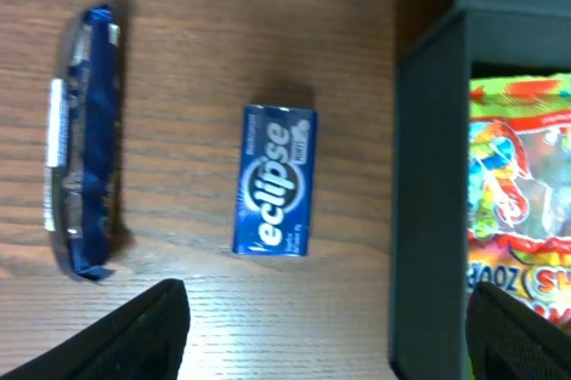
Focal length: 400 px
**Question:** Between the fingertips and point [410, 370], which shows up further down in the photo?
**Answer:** Point [410, 370]

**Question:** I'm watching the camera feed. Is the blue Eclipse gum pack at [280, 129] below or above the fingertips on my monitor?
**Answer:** Above

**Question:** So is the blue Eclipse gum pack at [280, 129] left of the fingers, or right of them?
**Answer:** Left

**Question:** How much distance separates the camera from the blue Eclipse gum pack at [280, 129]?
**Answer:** 0.203 meters

